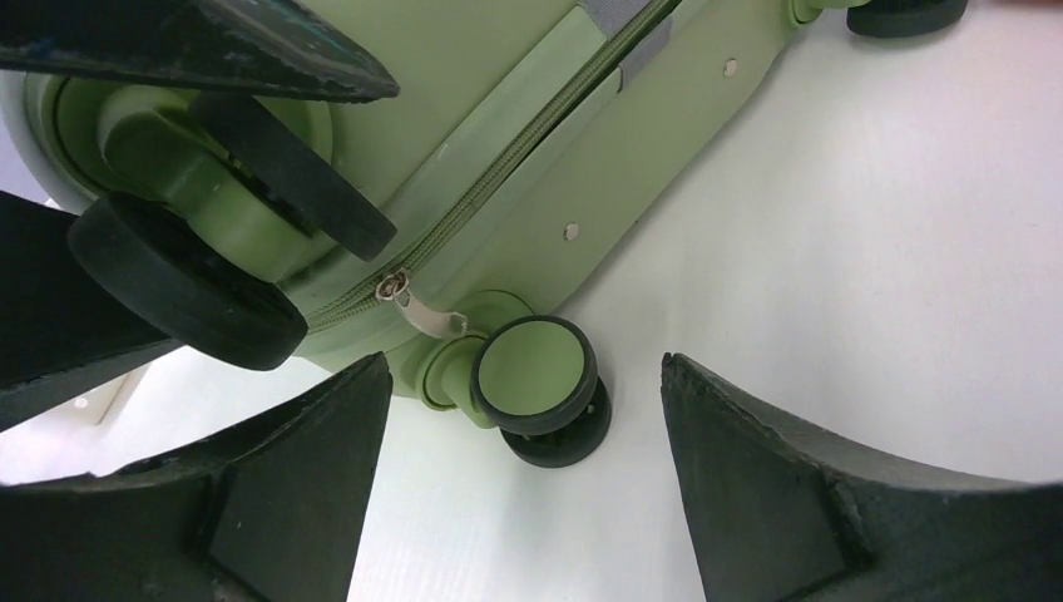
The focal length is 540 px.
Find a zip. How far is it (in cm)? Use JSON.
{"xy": [360, 300], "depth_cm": 19.8}
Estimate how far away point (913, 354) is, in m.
0.213
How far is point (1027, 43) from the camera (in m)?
0.260
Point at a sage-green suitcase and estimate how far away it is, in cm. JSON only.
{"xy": [565, 97], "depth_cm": 20.3}
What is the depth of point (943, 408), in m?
0.199
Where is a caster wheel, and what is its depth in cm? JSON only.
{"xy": [138, 250], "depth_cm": 11.1}
